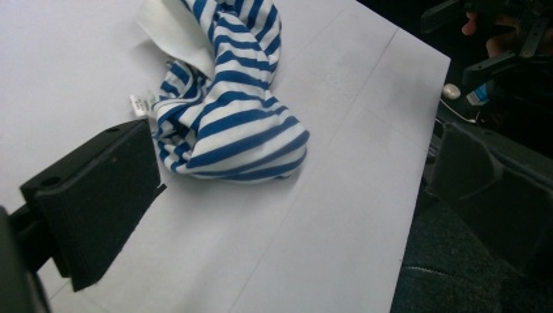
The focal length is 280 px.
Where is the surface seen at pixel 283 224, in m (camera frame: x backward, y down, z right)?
(-0.233, 0.056, 0.006)

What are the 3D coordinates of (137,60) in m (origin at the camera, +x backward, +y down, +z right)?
(-0.275, -0.094, -0.136)

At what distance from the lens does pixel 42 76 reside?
0.767 ft

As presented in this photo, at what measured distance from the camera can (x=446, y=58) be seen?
0.485 meters

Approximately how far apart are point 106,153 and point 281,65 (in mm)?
298

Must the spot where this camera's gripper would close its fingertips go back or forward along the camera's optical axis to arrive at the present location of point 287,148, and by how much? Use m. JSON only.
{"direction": "forward", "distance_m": 0.112}

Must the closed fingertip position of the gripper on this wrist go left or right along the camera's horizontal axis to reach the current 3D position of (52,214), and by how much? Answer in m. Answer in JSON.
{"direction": "left", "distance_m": 0.047}

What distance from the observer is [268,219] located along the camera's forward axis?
0.756 feet

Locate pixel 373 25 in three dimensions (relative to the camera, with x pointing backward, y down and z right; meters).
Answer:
(-0.469, -0.219, 0.161)

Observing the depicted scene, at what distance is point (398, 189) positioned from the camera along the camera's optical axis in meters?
0.296

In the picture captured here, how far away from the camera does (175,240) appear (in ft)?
0.655

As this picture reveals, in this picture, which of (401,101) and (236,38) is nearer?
(236,38)

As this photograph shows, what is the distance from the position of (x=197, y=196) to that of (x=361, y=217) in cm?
14.9

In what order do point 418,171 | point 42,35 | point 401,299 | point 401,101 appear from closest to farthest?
1. point 401,299
2. point 42,35
3. point 418,171
4. point 401,101

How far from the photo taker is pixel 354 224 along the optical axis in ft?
0.837

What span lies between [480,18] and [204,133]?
337 millimetres

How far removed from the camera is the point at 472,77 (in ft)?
0.895

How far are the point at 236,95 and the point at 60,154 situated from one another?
13.6 centimetres

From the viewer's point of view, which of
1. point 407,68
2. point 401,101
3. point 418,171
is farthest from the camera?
point 407,68

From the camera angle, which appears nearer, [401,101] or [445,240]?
[445,240]

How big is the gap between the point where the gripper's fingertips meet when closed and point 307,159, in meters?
0.171

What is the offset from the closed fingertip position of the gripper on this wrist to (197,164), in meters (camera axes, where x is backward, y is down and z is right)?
(-0.079, 0.010, -0.057)

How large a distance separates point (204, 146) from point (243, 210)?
68mm

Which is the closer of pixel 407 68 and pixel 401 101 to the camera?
pixel 401 101

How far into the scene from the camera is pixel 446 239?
27.5 centimetres

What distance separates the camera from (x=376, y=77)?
0.393 metres

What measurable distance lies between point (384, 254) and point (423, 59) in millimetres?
354
